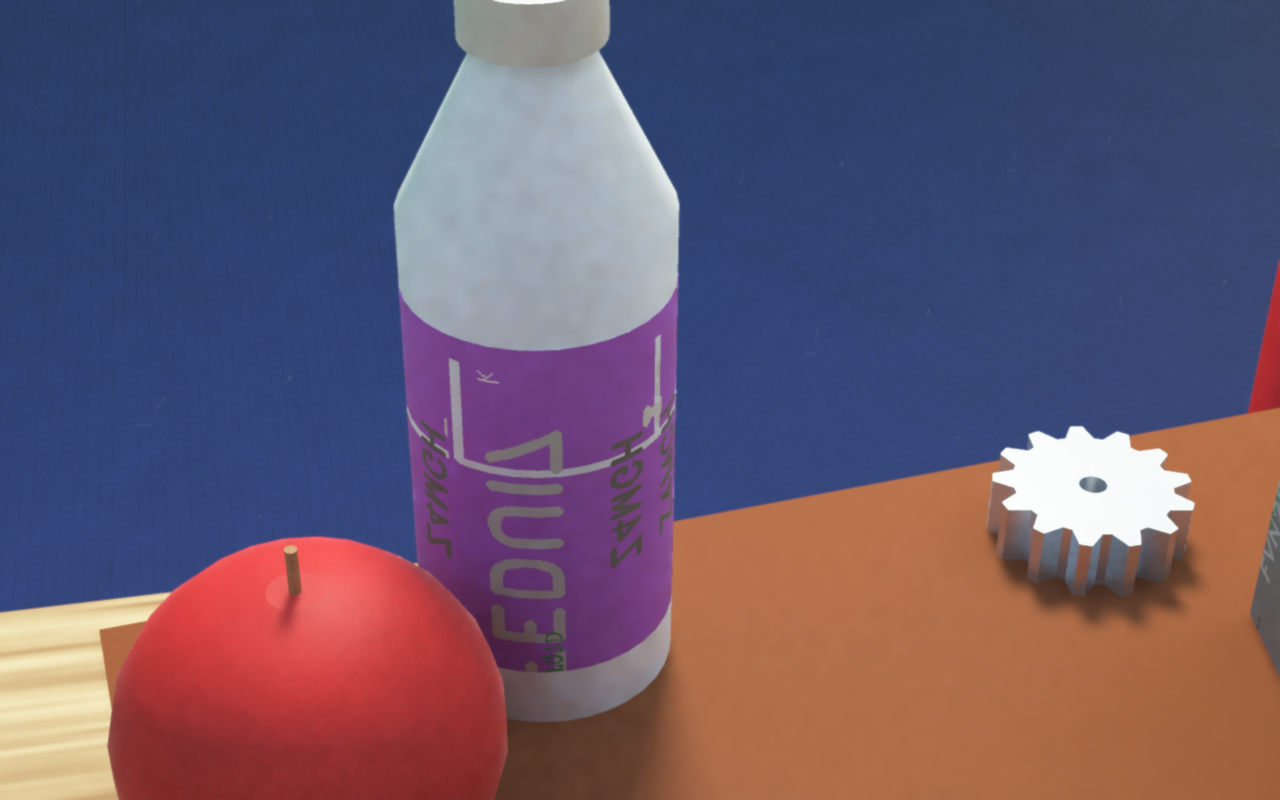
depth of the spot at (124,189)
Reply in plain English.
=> The camera is 2.233 meters from the spot at (124,189).
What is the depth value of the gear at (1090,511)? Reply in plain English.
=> 0.520 meters, roughly.
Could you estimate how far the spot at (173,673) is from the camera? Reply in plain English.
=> Depth: 0.398 meters.
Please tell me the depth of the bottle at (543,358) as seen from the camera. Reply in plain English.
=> About 0.424 meters from the camera.
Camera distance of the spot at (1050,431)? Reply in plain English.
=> Looks like 1.885 meters.
